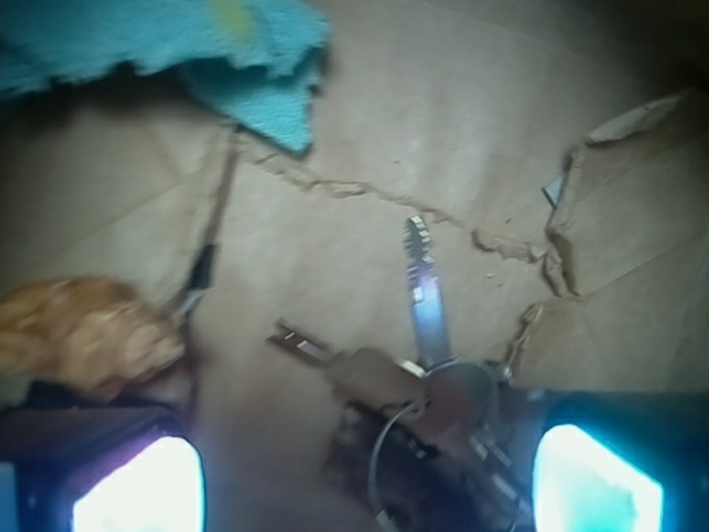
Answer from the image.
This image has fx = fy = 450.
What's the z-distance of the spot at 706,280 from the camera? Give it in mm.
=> approx. 139 millimeters
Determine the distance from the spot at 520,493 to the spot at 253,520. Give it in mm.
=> approx. 84 millimeters
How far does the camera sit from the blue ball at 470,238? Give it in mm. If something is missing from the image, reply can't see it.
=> can't see it
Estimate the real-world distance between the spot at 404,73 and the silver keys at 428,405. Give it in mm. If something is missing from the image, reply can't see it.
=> approx. 102 millimeters
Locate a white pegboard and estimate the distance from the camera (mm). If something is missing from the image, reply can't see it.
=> can't see it
